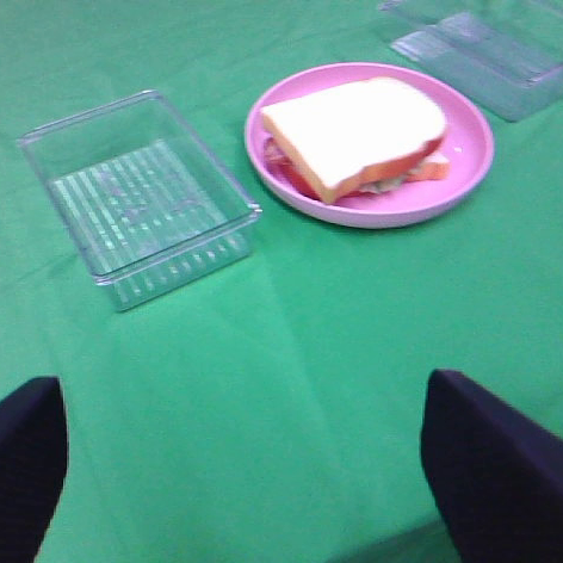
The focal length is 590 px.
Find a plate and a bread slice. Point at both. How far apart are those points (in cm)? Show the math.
Plate: pixel (418, 202), depth ≈ 49.3 cm
Bread slice: pixel (348, 136), depth ≈ 48.8 cm
Offset in the image plane ≈ 8.0 cm
Depth offset = 49.3 - 48.8 = 0.5 cm
Straight-line distance = √(offset in the image plane² + depth offset²) = √(8.0² + 0.5²) = 8.0 cm
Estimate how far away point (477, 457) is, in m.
0.098
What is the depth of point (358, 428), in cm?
37.4
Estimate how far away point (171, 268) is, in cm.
43.2
